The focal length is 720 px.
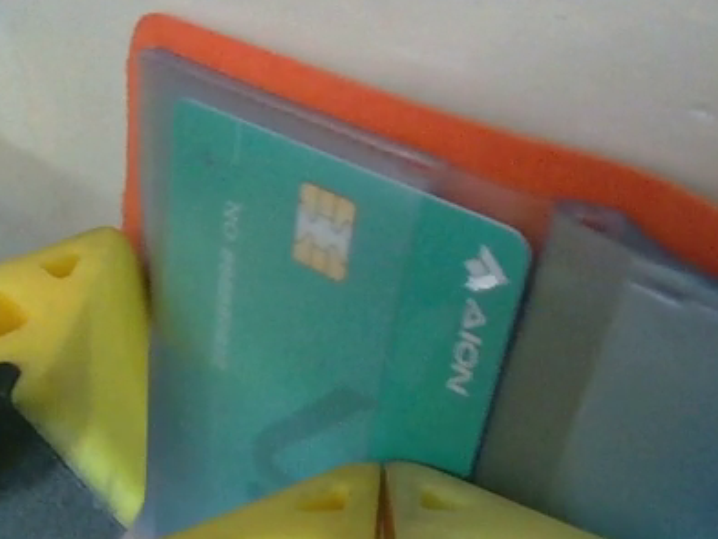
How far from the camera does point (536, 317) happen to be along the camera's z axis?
8.0cm

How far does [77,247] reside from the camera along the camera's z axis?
106mm

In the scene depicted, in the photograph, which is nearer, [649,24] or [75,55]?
[649,24]

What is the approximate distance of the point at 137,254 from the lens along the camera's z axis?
11.8cm

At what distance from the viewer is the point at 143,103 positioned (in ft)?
0.355

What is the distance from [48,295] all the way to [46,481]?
2.4 centimetres

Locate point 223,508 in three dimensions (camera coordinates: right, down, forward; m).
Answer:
(-0.022, 0.039, 0.120)

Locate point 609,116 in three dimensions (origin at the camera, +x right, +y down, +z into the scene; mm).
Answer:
(26, -16, 72)

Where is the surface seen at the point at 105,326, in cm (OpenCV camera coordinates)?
(-3.4, 0.8, 9.8)

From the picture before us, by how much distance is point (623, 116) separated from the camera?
0.234ft

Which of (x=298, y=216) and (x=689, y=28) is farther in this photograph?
(x=298, y=216)

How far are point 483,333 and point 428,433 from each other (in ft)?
0.054

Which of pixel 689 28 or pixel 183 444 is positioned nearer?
pixel 689 28

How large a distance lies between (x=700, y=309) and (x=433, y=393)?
0.109 ft

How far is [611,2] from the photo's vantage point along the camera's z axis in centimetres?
6.8

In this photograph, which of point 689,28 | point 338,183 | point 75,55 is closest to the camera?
point 689,28

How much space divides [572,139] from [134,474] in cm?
7.4

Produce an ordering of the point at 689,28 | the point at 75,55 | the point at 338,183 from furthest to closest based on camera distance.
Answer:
1. the point at 75,55
2. the point at 338,183
3. the point at 689,28

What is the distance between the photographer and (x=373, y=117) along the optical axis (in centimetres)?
8.8

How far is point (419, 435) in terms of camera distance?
92mm

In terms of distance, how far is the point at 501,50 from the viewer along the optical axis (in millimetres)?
77

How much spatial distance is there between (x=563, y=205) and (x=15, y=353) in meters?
0.065
